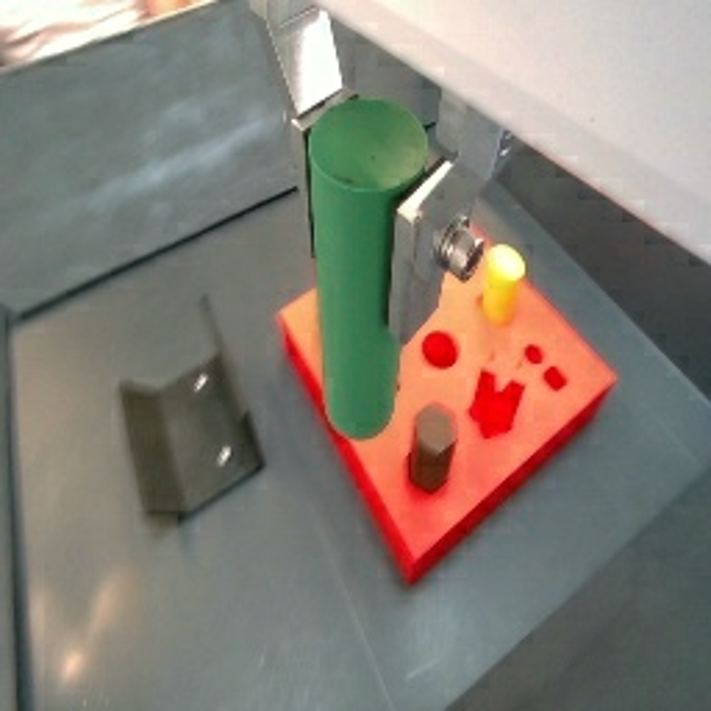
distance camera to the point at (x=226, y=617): 13.9 inches
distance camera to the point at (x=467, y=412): 14.8 inches
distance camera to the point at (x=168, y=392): 17.9 inches
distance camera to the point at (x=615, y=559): 14.1 inches
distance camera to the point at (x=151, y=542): 15.2 inches
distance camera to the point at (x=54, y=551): 15.3 inches
